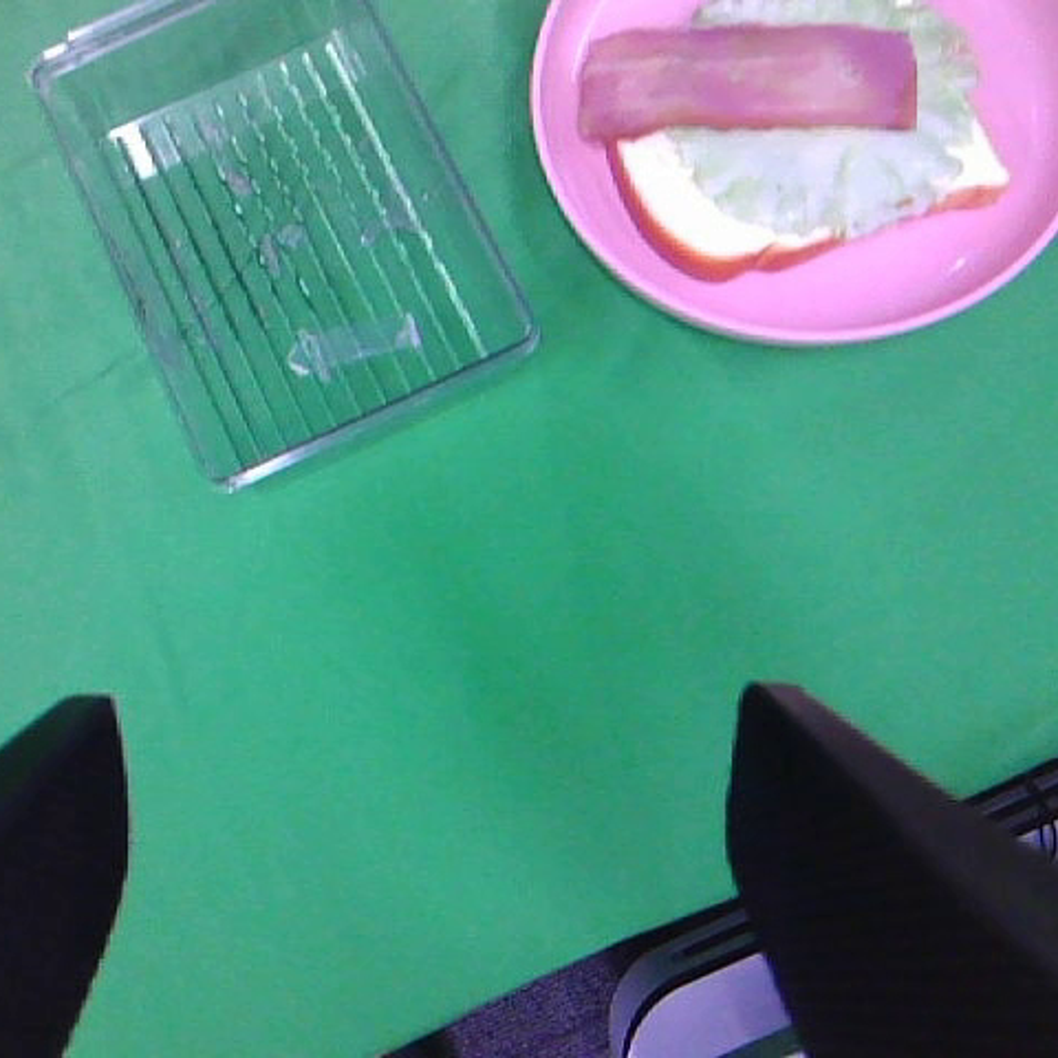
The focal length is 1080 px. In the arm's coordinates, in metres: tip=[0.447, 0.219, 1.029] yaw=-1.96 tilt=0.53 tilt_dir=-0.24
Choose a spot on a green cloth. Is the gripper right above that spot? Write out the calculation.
Green cloth: pixel (424, 673)
Where the gripper would land: (473, 685)
Gap right in the image ≈ -0.019 m
Gap up in the image ≈ 0.004 m
Image right, in the arm's axes = (cos(yaw), sin(yaw)) = (cos(-1.96), sin(-1.96)) = (-0.379, -0.925)
Image up, in the arm's axes = (-sin(yaw), cos(yaw)) = (0.925, -0.379)
Move = gap right × image right + gap up × image up = -0.019 × (-0.379, -0.925) + 0.004 × (0.925, -0.379) = (0.011, 0.016) m
New position = tip + move = (0.447, 0.219) + (0.011, 0.016) = (0.458, 0.235) m
Length of the move = √(0.011² + 0.016²) = 0.019 m
Lined up (within 0.02 m)? 0.019 < 0.02, so yes
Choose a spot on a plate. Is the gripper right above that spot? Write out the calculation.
Plate: pixel (895, 281)
Where the gripper would land: (473, 685)
Gap right in the image ≈ 0.164 m
Gap up in the image ≈ 0.157 m
Image right, in the arm's axes = (cos(yaw), sin(yaw)) = (cos(-1.96), sin(-1.96)) = (-0.379, -0.925)
Image up, in the arm's axes = (-sin(yaw), cos(yaw)) = (0.925, -0.379)
Move = gap right × image right + gap up × image up = 0.164 × (-0.379, -0.925) + 0.157 × (0.925, -0.379) = (0.083, -0.211) m
New position = tip + move = (0.447, 0.219) + (0.083, -0.211) = (0.530, 0.008) m
Length of the move = √(0.083² + (-0.211)²) = 0.227 m
Lined up (within 0.02 m)? 0.227 ≥ 0.02, so no
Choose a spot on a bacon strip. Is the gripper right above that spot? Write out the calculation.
Bacon strip: pixel (724, 76)
Where the gripper would land: (473, 685)
Gap right in the image ≈ 0.095 m
Gap up in the image ≈ 0.231 m
Image right, in the arm's axes = (cos(yaw), sin(yaw)) = (cos(-1.96), sin(-1.96)) = (-0.379, -0.925)
Image up, in the arm's axes = (-sin(yaw), cos(yaw)) = (0.925, -0.379)
Move = gap right × image right + gap up × image up = 0.095 × (-0.379, -0.925) + 0.231 × (0.925, -0.379) = (0.178, -0.175) m
New position = tip + move = (0.447, 0.219) + (0.178, -0.175) = (0.625, 0.044) m
Length of the move = √(0.178² + (-0.175)²) = 0.250 m
Lined up (within 0.02 m)? 0.250 ≥ 0.02, so no
